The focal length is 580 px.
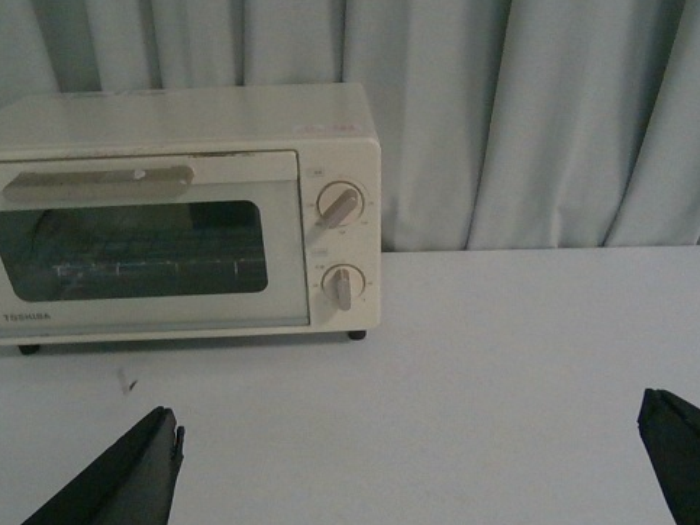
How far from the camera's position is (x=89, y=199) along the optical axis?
0.380m

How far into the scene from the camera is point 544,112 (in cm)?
57.7

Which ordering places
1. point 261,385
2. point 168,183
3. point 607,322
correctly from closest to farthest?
point 168,183 < point 261,385 < point 607,322

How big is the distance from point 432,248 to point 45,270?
0.400 meters

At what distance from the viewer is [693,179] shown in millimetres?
620

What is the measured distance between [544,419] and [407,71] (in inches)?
13.37

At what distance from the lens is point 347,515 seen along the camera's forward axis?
0.357 m

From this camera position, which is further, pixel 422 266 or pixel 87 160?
pixel 422 266

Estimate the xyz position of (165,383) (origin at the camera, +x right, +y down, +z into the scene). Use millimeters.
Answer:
(-152, 100, 469)

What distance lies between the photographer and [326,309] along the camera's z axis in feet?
1.572

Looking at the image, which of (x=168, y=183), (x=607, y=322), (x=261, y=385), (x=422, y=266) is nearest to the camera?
(x=168, y=183)

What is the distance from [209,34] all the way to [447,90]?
9.13 inches

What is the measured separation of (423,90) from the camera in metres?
0.573

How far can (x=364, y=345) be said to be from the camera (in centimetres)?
51.3

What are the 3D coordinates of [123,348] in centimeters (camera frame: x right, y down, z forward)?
(-20.3, 7.7, 50.9)

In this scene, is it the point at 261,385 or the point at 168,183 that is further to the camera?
the point at 261,385

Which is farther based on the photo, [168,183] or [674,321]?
[674,321]

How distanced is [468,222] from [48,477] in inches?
18.73

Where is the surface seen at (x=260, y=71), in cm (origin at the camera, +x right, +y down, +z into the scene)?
(-8.5, -18.1, 55.1)

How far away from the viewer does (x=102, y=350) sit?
1.664 feet

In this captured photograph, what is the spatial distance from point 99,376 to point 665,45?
60.1cm

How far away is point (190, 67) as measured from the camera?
54.9cm

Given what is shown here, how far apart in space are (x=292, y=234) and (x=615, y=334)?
12.38 inches
